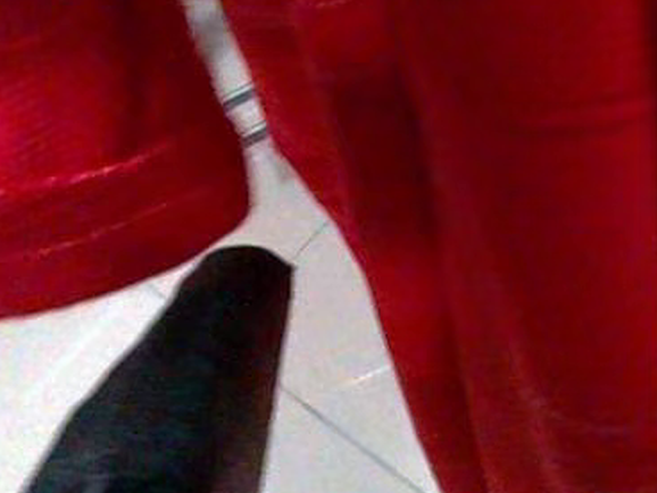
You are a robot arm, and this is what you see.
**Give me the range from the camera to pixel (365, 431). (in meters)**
0.826 meters.

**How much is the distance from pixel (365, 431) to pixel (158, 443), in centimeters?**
78.8 centimeters.

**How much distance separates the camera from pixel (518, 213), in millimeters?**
59 millimeters.

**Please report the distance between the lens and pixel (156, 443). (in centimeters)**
6.4 centimeters.

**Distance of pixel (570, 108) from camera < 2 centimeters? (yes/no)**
No.

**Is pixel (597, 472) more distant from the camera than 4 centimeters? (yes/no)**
Yes.

